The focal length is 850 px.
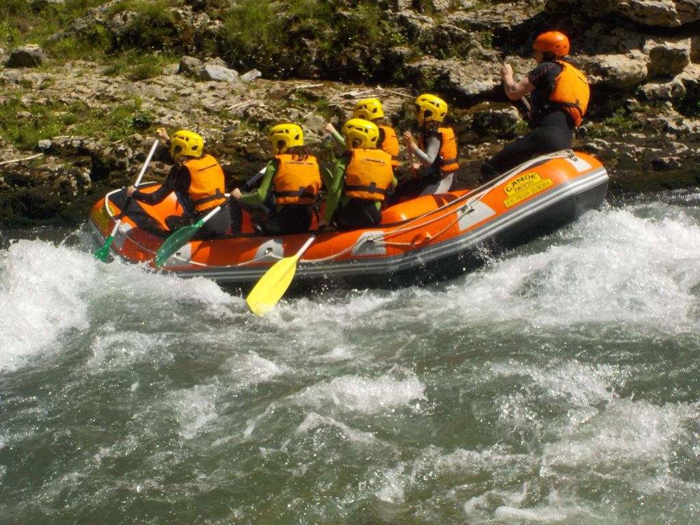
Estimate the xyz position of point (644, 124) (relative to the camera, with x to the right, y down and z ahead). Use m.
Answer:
(3.54, -1.66, 10.24)

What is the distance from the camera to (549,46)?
7.29 m

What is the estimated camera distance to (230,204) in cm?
765

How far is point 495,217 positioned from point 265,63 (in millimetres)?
6435

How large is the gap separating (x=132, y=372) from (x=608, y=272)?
3.59 m

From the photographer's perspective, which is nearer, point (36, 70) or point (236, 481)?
point (236, 481)

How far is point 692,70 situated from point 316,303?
6554mm

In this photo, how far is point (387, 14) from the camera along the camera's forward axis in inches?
474

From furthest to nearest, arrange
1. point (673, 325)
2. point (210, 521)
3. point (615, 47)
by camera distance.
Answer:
point (615, 47)
point (673, 325)
point (210, 521)

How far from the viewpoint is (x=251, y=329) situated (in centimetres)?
644

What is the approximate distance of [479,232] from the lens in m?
6.80

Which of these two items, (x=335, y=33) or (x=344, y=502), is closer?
(x=344, y=502)

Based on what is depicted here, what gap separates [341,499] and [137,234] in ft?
13.7

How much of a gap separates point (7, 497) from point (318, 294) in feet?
10.4

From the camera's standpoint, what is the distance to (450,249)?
6789mm

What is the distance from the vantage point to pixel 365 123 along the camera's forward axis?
6.80 m

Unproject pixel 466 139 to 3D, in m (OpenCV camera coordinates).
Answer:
(1.41, -1.49, 10.34)

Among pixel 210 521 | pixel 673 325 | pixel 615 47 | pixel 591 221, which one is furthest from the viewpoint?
pixel 615 47

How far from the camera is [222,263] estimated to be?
7203 millimetres

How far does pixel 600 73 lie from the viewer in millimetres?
10445

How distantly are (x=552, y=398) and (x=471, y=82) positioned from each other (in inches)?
261

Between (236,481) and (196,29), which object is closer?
(236,481)

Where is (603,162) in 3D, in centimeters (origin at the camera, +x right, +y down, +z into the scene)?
(289, -114, 974)
